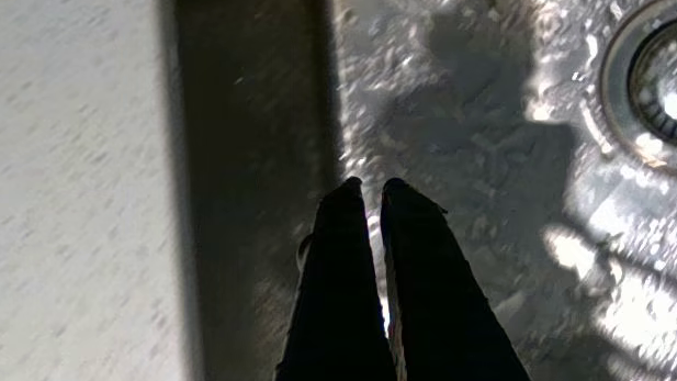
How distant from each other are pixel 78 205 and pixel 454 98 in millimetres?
270

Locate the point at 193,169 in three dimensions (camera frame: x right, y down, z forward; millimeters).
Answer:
(-66, -9, 319)

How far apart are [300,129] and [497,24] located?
14.8 cm

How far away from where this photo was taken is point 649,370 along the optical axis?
44.5 cm

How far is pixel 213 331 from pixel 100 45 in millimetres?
133

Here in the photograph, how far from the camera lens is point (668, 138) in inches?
17.65

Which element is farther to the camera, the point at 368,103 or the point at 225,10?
the point at 368,103

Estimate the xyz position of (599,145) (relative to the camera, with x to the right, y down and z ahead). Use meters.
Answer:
(0.166, -0.028, 0.458)

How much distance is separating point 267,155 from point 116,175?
0.369 ft

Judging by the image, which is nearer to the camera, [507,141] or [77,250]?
[77,250]

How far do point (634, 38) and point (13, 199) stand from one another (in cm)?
37.1

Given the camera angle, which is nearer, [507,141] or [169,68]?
[169,68]

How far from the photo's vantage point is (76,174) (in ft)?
0.99

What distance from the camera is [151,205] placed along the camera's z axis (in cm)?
29.4

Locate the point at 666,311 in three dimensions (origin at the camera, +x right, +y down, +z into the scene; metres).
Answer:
(0.207, 0.077, 0.445)

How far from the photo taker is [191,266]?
11.93 inches

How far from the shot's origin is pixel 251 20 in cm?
39.2

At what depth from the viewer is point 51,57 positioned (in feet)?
1.01

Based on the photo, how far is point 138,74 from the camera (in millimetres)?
298

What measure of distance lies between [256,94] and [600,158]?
0.742 ft

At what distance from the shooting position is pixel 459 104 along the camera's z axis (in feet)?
1.58
